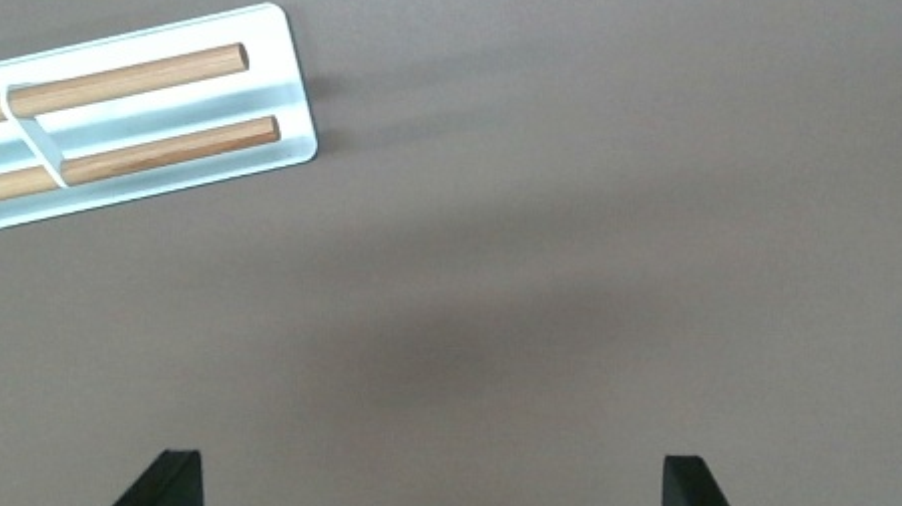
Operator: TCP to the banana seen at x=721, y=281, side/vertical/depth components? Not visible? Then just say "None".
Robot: None
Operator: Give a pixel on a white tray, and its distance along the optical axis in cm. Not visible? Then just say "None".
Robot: x=127, y=115, 51.0 cm
